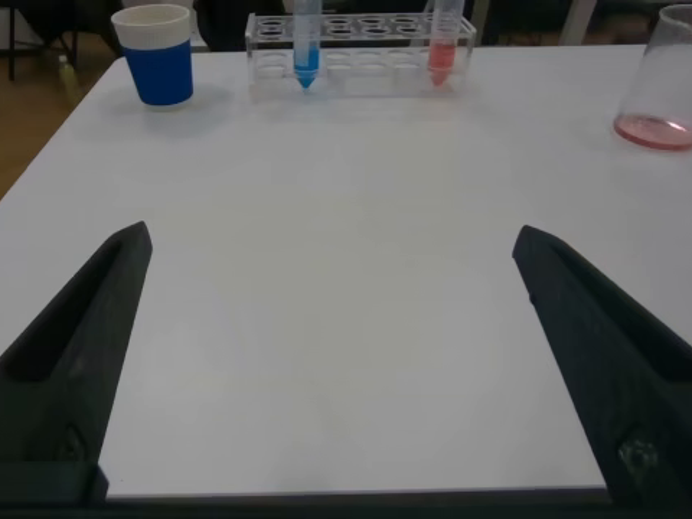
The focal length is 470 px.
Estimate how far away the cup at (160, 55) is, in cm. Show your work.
Real span ≈ 6.3 cm
Edge pixels: (125, 57), (189, 55)
Span in the image = sqrt((189 - 125)^2 + (57 - 55)^2) = 64 px
Distance = focal length * real span / span in the image = 470 * 6.3 / 64 = 46.3 cm
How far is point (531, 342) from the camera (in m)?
0.27
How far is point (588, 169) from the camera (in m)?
0.41
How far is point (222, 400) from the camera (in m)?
0.25
